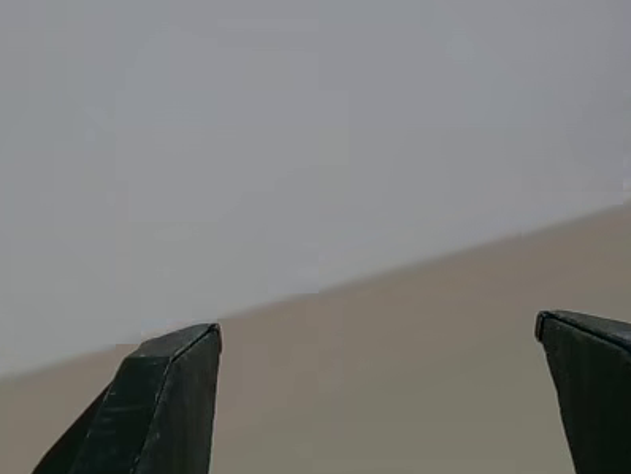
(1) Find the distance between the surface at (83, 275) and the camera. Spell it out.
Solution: Five hundred fifty-seven millimetres
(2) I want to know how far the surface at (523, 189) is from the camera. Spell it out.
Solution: Seven hundred eighty-nine millimetres
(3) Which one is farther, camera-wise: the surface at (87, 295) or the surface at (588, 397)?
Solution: The surface at (87, 295)
